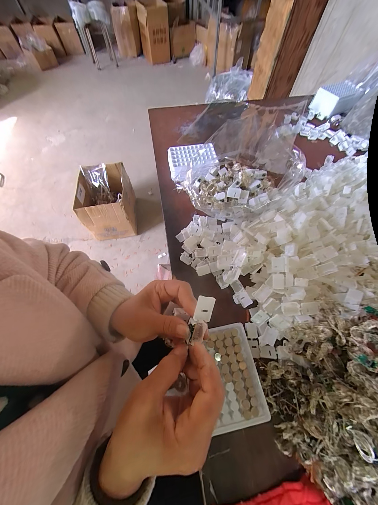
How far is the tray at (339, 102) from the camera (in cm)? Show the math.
Opposite edges: (308, 107), (363, 91)
Physical size ≈ 20.2 cm
Apparent size = √((363 - 308)² + (107 - 91)²) = 57 px
Focal length ≈ 170 px
Depth = focal length · physical size / apparent size = 170 · 20.2 / 57 = 60.2 cm
